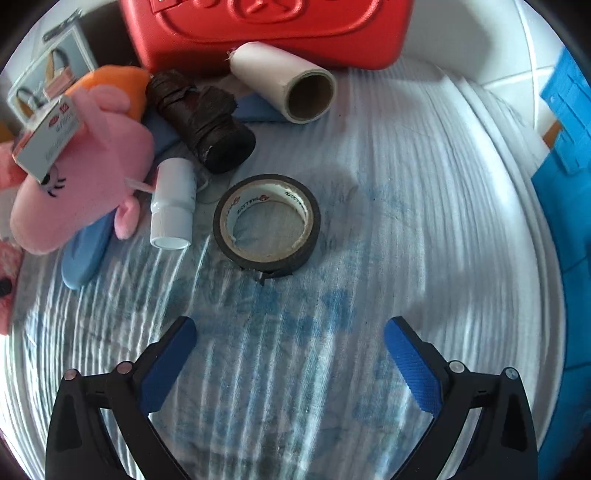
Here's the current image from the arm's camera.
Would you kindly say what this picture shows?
A gripper with two blue-padded fingers is over a pale striped surface with a roll of tape and assorted small items on it.
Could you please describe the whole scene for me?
The view looks past two dark gripper fingers onto a whitish, striped surface with bluish patches. Various objects, including rolls, a small white container and a pink soft toy, are gathered mostly toward the upper left. A red case sits at the top and something bright blue stands along the right edge.
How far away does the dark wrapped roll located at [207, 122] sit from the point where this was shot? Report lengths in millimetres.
126 millimeters or so.
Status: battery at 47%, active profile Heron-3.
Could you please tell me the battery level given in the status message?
47%
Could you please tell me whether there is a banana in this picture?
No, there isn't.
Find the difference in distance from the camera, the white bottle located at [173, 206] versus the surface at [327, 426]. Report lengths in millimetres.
Just about 24 millimeters.
